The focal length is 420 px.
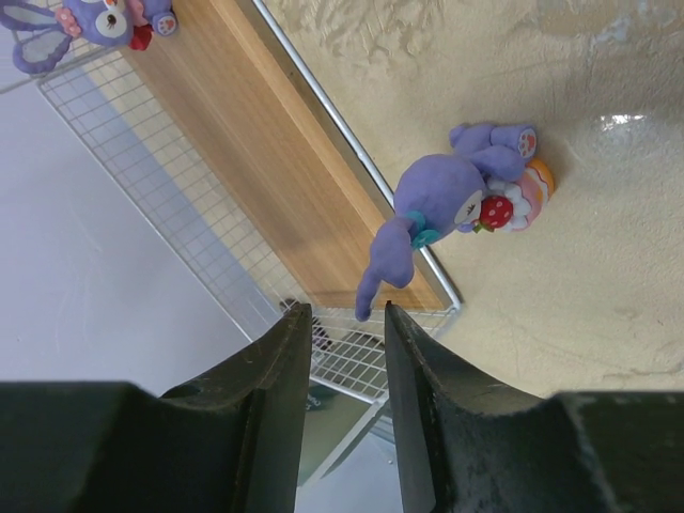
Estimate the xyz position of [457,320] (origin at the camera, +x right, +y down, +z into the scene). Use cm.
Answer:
(7.2, 3.8, 28.0)

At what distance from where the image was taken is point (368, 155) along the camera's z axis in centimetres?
23.2

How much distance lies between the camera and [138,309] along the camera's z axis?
1.748 feet

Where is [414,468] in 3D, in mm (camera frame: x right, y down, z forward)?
(12, 39, 79)

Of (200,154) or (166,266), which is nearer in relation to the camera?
(200,154)

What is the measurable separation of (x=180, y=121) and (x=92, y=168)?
23.5 cm

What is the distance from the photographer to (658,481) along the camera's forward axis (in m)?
0.03

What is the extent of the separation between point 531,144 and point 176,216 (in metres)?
0.50

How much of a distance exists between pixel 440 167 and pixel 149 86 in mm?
316

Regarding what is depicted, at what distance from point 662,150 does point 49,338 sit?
586 mm

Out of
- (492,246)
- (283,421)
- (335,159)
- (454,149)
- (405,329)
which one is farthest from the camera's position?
(335,159)

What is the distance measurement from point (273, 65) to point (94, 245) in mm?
410

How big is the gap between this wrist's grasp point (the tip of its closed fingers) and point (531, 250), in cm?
10.1

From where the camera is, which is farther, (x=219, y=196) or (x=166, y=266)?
(x=166, y=266)

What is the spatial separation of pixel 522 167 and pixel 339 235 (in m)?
0.16

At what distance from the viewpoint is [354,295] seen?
1.101 ft

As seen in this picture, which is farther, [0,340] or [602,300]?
[0,340]

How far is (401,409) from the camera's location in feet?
0.32

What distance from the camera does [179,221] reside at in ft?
1.83

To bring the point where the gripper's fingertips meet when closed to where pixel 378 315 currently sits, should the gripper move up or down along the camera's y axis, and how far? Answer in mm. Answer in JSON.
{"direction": "down", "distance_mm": 27}

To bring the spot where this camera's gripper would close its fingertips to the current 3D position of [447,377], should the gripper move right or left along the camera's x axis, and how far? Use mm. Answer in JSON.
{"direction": "right", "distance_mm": 20}

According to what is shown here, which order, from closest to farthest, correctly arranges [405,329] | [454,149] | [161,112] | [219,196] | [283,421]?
[283,421]
[405,329]
[454,149]
[161,112]
[219,196]

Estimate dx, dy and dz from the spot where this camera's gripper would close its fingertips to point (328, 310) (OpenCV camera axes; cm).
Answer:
(-2.1, 3.1, 28.5)

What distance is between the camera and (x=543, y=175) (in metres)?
0.16

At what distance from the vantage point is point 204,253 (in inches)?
22.40

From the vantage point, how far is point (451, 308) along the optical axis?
0.849 ft

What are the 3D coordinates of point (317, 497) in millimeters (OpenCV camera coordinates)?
(-50, 358, 637)
